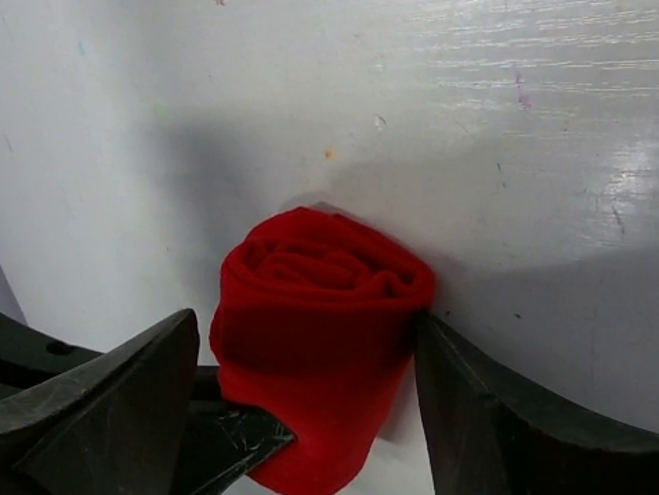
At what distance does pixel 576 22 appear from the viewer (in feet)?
0.307

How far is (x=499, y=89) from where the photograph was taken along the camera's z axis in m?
0.108

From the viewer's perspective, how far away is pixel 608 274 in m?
0.107

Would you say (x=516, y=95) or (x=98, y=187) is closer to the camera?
(x=516, y=95)

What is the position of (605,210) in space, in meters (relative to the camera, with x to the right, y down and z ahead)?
(0.052, -0.007, 0.103)

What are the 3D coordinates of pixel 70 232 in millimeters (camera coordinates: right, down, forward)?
(-166, -9, 347)

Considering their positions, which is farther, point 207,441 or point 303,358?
point 207,441

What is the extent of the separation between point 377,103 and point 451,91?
0.068ft

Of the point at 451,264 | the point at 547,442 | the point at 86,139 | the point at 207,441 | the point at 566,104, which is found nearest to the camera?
the point at 547,442

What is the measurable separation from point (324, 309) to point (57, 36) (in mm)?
196

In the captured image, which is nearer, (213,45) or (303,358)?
(303,358)

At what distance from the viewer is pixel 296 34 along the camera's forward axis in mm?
140

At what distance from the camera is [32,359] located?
0.563ft

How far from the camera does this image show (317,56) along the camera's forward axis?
0.138 m

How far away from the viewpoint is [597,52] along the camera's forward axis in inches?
3.67

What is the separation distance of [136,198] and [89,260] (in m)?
0.114

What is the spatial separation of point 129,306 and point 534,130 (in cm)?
27.4

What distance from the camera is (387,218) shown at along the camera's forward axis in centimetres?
14.4

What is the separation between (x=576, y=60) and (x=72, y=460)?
0.340ft

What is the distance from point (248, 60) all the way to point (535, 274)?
99 mm

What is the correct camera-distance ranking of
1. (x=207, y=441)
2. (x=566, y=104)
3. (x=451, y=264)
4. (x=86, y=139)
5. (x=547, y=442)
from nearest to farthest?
(x=547, y=442) → (x=566, y=104) → (x=451, y=264) → (x=207, y=441) → (x=86, y=139)

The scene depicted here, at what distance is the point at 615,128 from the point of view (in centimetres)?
9.6

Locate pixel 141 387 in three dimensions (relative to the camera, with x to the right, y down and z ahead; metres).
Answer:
(-0.036, 0.027, 0.103)
